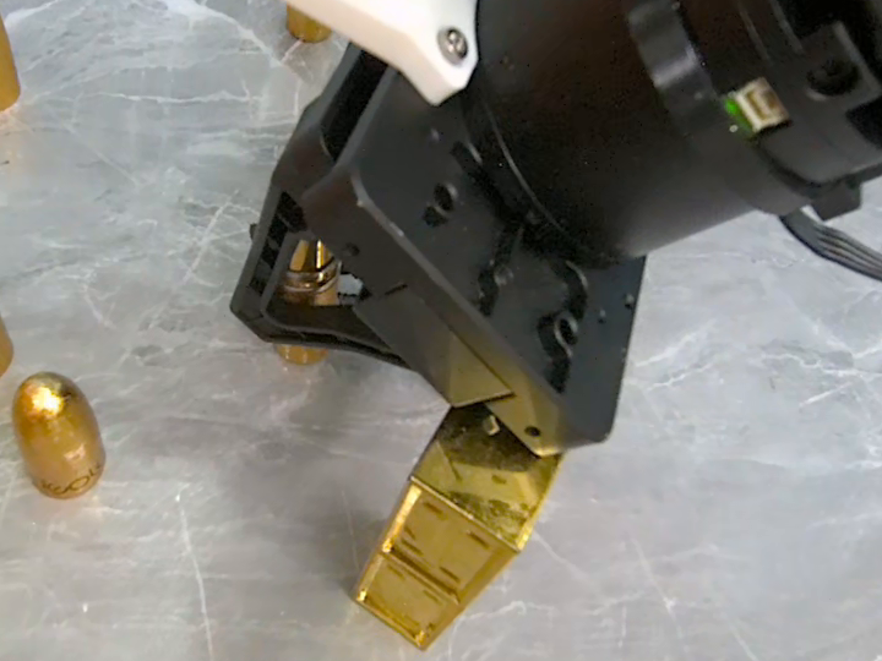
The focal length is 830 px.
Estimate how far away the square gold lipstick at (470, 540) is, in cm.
15.2
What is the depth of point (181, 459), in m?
0.222
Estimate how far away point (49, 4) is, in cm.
30.3
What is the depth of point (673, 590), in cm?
22.3
